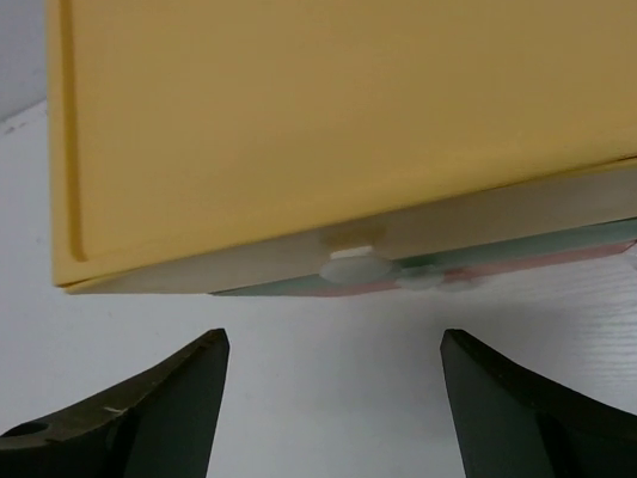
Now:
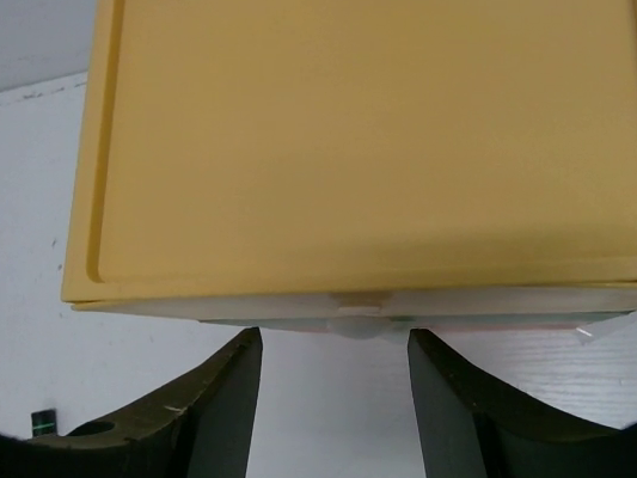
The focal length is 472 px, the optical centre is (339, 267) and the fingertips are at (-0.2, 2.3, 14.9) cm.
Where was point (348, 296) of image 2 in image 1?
[336, 233]
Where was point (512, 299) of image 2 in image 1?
[522, 210]
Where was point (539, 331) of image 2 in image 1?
[584, 261]
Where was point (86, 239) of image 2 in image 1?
[66, 221]
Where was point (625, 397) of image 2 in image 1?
out of view
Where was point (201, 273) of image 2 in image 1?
[177, 234]
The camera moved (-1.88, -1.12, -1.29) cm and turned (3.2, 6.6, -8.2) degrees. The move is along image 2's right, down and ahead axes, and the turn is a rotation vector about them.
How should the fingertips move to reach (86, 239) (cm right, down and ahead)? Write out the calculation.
In image 1: (66, 221)
Lens distortion: small
Corrected for the turn = (66, 221) rotated by (-3.2, -6.6, 8.2) degrees = (-1, 200)
Disparity in x = -1 − 86 = -87 px
Pixels from centre = -1 − 339 = -340 px
Depth = (focal length × move right − pixels from centre × move ahead) ÷ disparity = (472 × (-1.88) − (-340) × (-1.29)) ÷ (-87) = (-887.36 − 438.6) ÷ (-87) = -1325.96 ÷ (-87) = 15.2 cm
Right of the camera = (x − centre x) × depth ÷ focal length = (86 − 339) × 15.2 ÷ 472 = -8.1 cm
Down from the camera = (y − centre y) × depth ÷ focal length = (239 − 267) × 15.2 ÷ 472 = -0.9 cm
From the fingertips = (right, down, depth) − fingertips = (-8.1, -0.9, 15.2) − (-0.2, 2.3, 14.9) = (-7.9, -3.2, 0.3) cm
Between the fingers? no
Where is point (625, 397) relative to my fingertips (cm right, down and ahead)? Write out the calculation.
In image 1: out of view, so can't triangulate
Depth by eye ≈ 29.0 cm
Right of the camera ≈ 17.9 cm
Down from the camera ≈ 8.1 cm
From the fingertips = (right, down, depth) − fingertips = (17.9, 8.1, 29.0) − (-0.2, 2.3, 14.9) = (18.1, 5.8, 14.1) cm
Between the fingers? no
